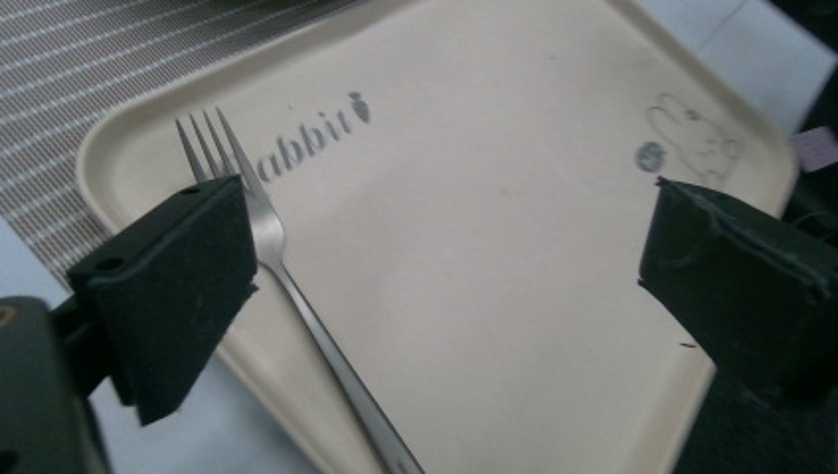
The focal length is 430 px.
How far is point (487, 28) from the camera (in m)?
0.284
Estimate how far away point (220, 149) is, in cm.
19.2
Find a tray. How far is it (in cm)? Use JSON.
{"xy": [463, 129], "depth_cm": 24.1}
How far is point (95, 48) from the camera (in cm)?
19.8
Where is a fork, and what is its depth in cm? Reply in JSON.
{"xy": [271, 222], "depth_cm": 18.6}
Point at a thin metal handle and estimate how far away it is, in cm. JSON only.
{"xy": [346, 376], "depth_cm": 16.8}
